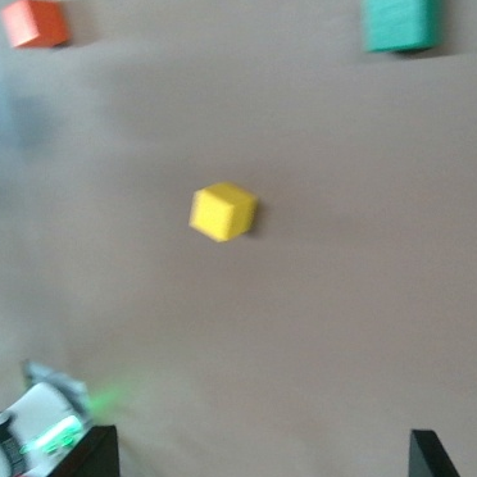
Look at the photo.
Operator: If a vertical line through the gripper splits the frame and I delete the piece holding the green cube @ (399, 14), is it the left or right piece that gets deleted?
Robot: right
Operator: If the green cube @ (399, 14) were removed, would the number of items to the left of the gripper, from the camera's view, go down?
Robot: no
